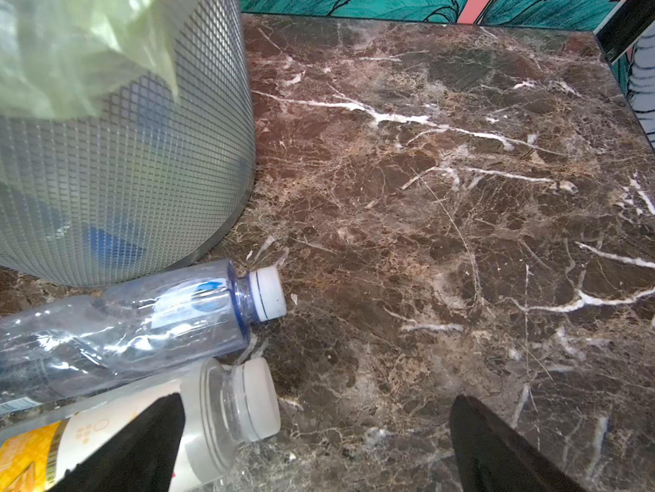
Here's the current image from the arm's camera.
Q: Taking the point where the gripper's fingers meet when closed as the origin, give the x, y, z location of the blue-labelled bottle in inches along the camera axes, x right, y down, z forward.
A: -4.8, -0.2, 2.1
